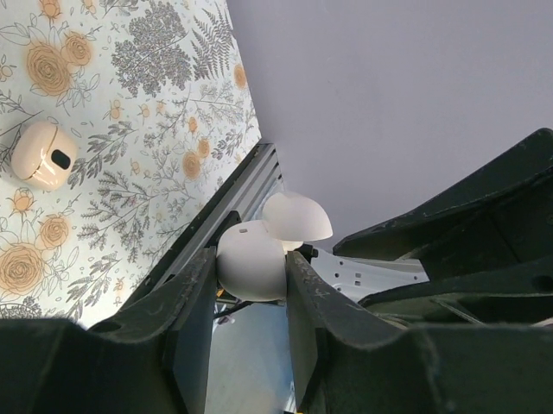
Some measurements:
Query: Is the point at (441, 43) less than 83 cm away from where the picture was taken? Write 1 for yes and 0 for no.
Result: 1
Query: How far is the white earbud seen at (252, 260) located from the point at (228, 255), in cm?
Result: About 0.9 cm apart.
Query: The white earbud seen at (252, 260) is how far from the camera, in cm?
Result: About 13.3 cm.
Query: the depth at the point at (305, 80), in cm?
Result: Roughly 66.9 cm from the viewpoint.
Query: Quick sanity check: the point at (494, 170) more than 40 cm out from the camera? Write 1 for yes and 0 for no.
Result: 0
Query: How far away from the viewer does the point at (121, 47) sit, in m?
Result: It's about 0.391 m away.
